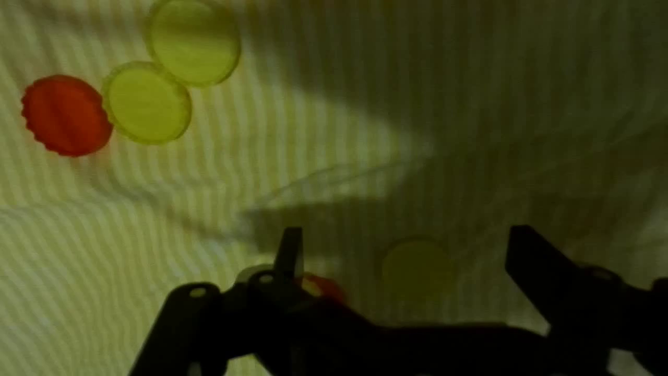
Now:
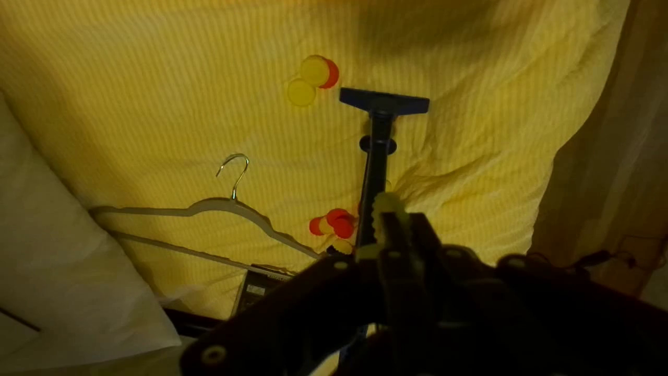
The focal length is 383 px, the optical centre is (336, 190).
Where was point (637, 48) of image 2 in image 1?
out of view
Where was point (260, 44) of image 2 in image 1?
[173, 255]
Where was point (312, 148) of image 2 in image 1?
out of view
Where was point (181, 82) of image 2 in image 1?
[23, 327]
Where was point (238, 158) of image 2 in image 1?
out of view
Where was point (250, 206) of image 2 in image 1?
out of view
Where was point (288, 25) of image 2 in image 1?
[228, 219]
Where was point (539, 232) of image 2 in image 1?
out of view
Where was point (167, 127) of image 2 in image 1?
out of view
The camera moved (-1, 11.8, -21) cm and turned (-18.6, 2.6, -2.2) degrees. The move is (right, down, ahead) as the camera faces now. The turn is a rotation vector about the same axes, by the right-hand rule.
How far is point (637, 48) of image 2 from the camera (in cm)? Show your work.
Same point in image 1: out of view, so can't triangulate
Estimated depth ≈ 113.7 cm
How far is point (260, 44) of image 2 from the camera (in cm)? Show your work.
Same point in image 1: (173, 255)
Lens distortion: small
With the camera's turn undone = (173, 255) rotated by (18.6, -2.6, 2.2) degrees = (152, 123)
Disparity in x = 152 − 260 = -108 px
Pixels from centre = 152 − 336 = -184 px
Depth = (focal length × move right − pixels from centre × move ahead) / disparity = (383 × (-1) − (-184) × (-21)) / (-108) = (-383 − 3864) / (-108) = -4247 / (-108) = 39.3 cm
